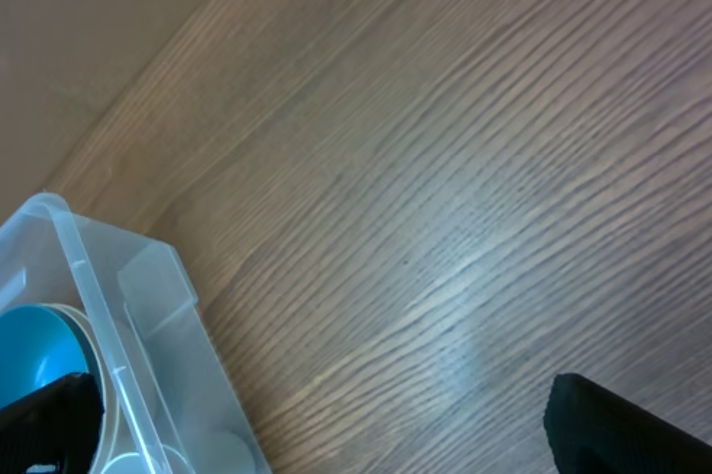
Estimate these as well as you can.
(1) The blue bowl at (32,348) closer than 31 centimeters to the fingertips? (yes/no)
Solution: no
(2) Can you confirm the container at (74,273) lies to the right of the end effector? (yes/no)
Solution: no
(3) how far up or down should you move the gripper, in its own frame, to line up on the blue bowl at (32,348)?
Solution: down by 21.0 centimeters
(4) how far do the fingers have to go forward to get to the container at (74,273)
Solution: 20.4 centimeters
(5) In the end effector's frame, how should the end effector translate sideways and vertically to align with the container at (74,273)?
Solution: left by 16.5 centimeters, down by 8.8 centimeters
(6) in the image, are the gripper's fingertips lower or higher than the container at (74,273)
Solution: lower
